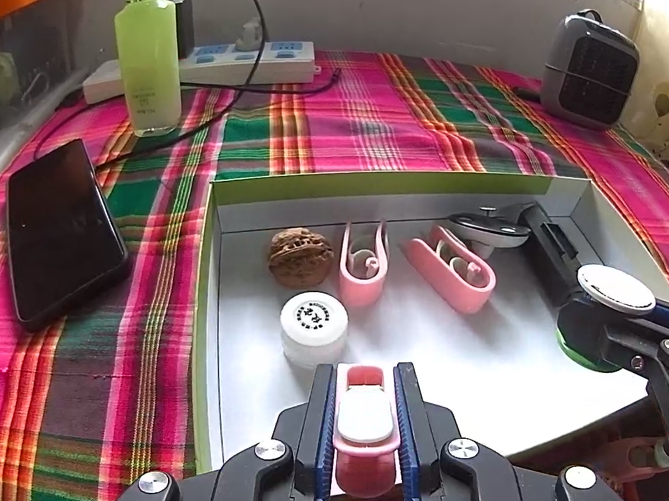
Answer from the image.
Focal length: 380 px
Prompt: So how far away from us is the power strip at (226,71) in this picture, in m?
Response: Roughly 0.316 m from the viewpoint.

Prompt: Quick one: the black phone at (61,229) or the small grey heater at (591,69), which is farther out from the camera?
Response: The small grey heater is farther.

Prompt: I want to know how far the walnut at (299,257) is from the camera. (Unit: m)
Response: It's roughly 0.167 m from the lens.

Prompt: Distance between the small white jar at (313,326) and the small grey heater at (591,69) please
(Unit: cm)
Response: Approximately 42.1 cm.

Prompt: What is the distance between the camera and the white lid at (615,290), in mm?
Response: About 118 mm.

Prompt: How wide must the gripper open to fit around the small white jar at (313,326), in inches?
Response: My estimate is 1.0 in.

